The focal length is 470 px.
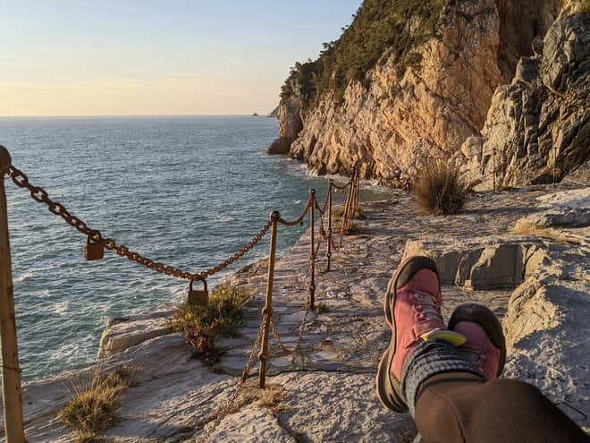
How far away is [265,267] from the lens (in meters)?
8.48

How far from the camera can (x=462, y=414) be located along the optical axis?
5.12 feet

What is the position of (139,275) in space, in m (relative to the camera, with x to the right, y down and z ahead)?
(-4.08, 1.40, 12.30)

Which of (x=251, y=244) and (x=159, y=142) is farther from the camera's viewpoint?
(x=159, y=142)

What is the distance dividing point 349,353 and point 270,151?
145 feet

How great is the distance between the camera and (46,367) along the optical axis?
766 cm

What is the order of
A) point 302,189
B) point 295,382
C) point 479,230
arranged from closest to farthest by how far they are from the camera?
point 295,382 < point 479,230 < point 302,189

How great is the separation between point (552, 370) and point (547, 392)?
217 millimetres

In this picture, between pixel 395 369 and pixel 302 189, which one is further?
pixel 302 189

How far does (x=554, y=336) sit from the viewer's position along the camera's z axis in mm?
3229

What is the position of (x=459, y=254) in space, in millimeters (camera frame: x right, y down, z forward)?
(2041, 408, 5774)

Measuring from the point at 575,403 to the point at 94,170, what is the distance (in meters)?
42.2

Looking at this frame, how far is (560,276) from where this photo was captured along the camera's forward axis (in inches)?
175

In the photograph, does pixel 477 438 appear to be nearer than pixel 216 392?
Yes

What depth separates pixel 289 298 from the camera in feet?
20.1

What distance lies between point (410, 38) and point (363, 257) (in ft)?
69.1

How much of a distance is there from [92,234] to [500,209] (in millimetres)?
9093

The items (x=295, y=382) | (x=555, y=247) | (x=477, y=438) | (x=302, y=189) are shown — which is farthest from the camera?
(x=302, y=189)

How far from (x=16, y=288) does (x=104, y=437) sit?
10057mm

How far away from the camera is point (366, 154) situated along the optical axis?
97.9ft

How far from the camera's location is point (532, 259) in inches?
206

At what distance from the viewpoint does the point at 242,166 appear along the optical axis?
39.5m

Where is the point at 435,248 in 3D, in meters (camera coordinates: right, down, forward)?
(1.79, 0.34, 5.94)
